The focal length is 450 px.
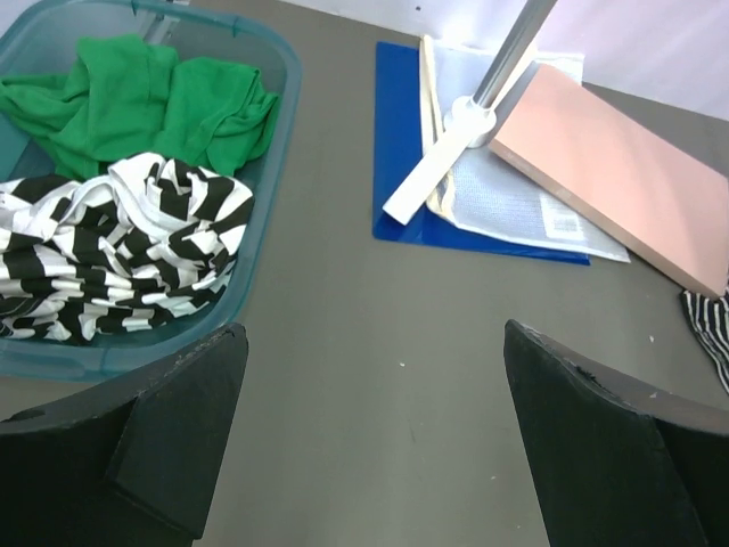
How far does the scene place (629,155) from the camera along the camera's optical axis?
557mm

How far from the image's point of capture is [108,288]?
1.099 feet

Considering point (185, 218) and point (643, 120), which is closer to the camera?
point (185, 218)

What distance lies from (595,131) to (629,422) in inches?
22.88

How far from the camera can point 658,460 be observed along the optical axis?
0.218 ft

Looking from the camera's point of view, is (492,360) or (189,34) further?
(189,34)

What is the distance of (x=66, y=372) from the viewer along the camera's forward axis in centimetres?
27.8

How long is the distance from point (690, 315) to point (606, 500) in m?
0.505

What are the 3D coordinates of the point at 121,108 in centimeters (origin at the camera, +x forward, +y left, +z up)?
(37.6, 21.3, 14.1)

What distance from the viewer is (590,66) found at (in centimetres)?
63.8

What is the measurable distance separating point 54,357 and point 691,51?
2.626ft

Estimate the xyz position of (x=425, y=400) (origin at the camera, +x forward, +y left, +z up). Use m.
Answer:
(0.390, -0.048, -0.111)

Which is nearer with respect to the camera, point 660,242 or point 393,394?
point 393,394

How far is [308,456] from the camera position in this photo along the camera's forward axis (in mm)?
352

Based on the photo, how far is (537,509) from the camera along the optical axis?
366 mm

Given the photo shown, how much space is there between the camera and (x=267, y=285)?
0.410m

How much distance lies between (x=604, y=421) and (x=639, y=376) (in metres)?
0.432
